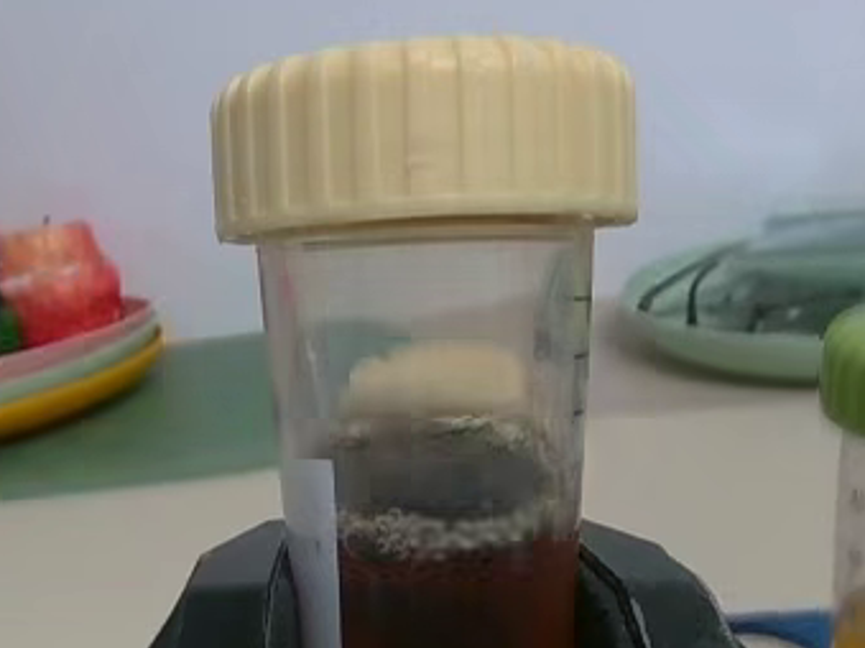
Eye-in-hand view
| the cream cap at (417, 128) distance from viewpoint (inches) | 2.7 |
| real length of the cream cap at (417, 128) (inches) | 1.3 |
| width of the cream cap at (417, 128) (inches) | 0.5 |
